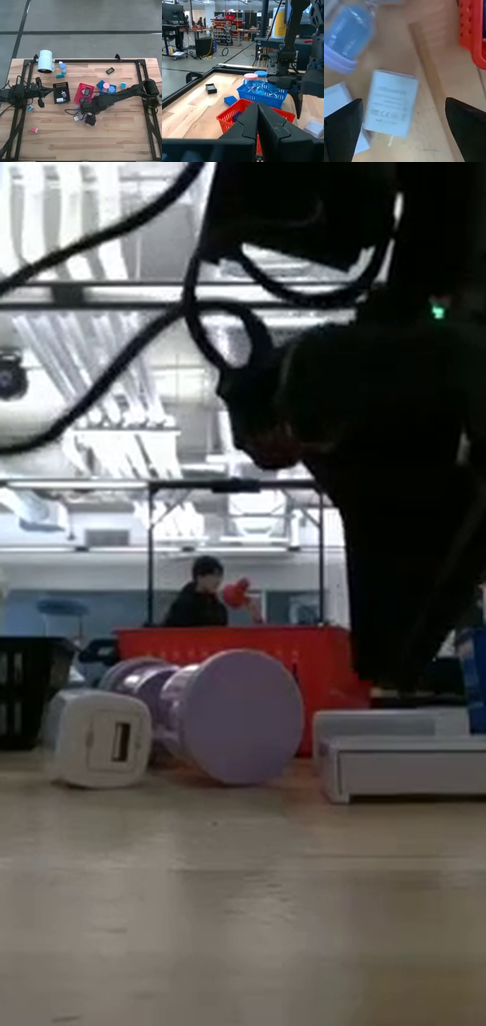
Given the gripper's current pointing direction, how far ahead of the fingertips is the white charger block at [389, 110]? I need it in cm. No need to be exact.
In the gripper's forward direction, the gap from the tips to the white charger block at [389, 110] measures 1 cm.
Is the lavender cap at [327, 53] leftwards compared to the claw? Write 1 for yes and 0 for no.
1
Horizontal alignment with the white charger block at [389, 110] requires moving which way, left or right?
Relative to the gripper, the white charger block at [389, 110] is on the left.
